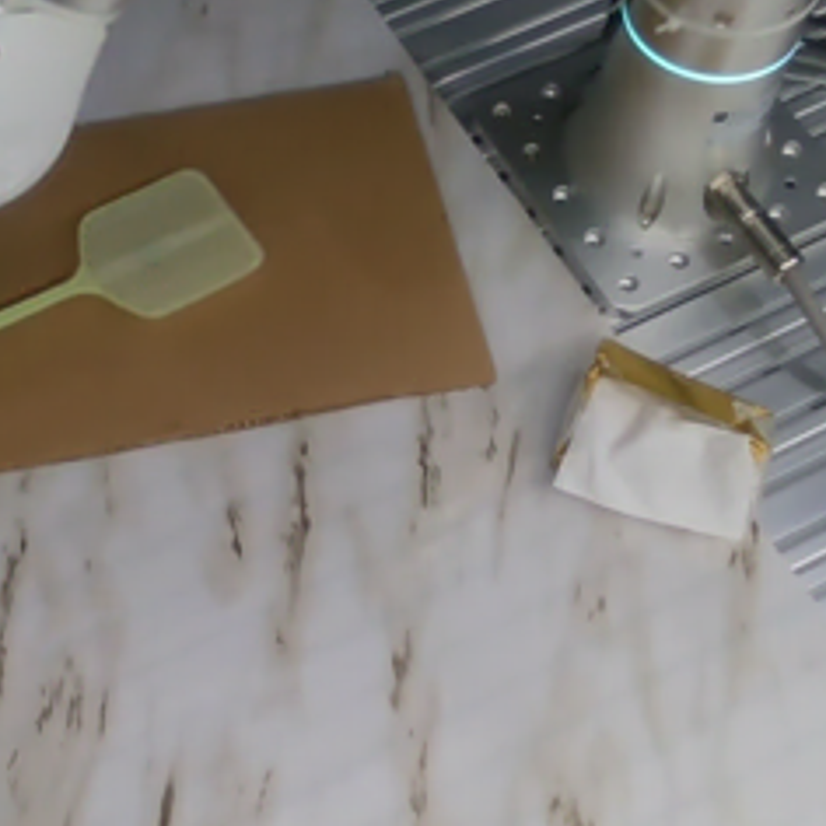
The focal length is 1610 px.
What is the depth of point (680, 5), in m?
1.044
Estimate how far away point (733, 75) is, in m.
1.084
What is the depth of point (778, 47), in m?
1.078
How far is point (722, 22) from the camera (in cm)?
104.1
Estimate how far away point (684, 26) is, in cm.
105.5
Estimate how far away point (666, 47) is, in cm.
107.8
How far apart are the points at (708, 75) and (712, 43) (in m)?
0.030
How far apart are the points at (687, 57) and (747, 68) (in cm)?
4.2
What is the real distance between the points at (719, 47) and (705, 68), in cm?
2.1
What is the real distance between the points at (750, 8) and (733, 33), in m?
0.023
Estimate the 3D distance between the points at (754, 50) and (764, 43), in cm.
0.8
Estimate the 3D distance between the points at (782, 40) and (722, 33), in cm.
5.2
